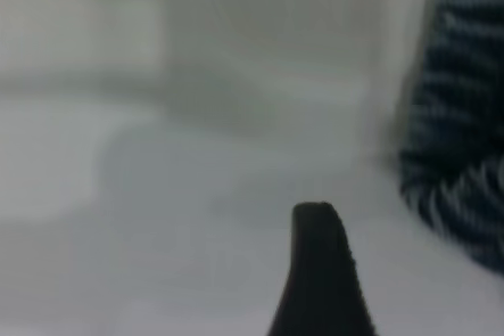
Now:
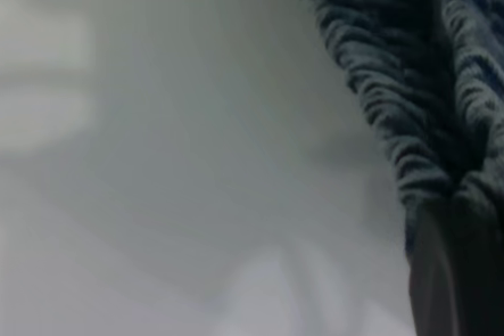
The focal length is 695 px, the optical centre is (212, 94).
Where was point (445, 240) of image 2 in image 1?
on the gripper
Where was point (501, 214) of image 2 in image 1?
on the gripper
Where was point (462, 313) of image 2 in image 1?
on the gripper
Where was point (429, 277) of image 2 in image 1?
on the gripper
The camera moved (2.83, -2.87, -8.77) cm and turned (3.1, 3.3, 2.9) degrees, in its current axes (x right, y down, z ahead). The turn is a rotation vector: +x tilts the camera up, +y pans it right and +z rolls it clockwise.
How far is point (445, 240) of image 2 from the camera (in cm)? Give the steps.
Same point in image 1: it moves with the camera, so can't triangulate
Depth by eye ≈ 10.9 cm
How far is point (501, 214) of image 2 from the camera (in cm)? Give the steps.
Same point in image 1: it moves with the camera, so can't triangulate
Depth by eye ≈ 11.9 cm
